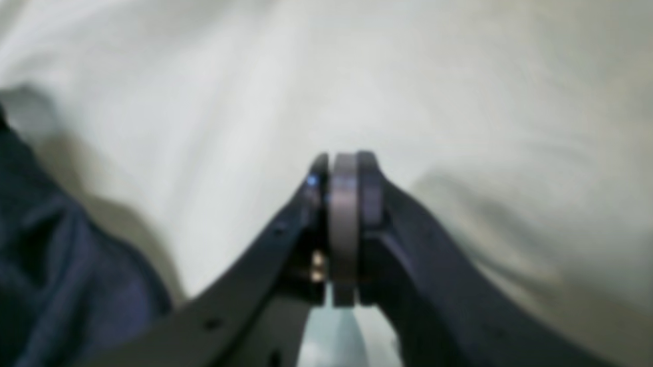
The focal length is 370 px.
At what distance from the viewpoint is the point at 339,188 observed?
92 mm

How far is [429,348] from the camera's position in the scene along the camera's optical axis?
0.212 ft

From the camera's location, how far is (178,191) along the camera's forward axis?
0.178 meters

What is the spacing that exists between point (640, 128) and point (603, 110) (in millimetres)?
14

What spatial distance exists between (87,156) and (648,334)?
10.09 inches

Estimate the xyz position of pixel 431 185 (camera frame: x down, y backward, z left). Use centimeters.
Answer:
(0.1, -14.7, -4.3)

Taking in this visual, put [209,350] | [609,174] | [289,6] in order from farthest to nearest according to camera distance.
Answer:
[289,6], [609,174], [209,350]

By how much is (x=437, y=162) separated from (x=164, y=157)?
12.9 cm

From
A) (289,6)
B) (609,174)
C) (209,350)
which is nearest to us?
(209,350)

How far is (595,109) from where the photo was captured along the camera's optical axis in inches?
5.34

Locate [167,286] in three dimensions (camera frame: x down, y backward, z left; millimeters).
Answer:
(47, -169, 72)

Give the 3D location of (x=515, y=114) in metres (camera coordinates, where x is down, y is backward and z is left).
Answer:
(-0.028, -0.143, -0.076)

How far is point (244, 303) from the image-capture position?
63mm

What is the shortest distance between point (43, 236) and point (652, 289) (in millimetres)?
247

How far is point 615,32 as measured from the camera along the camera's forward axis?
13.9 cm

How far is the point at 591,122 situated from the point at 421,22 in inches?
3.18

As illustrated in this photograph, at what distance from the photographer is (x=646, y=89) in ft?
0.433

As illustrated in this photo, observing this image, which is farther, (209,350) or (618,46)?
(618,46)

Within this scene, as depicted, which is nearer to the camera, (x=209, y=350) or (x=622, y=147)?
(x=209, y=350)

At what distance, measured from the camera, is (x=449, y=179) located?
0.145m

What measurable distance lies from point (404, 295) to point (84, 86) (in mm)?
209

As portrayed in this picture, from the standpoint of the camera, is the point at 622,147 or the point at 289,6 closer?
the point at 622,147

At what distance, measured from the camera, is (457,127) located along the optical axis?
5.85 inches
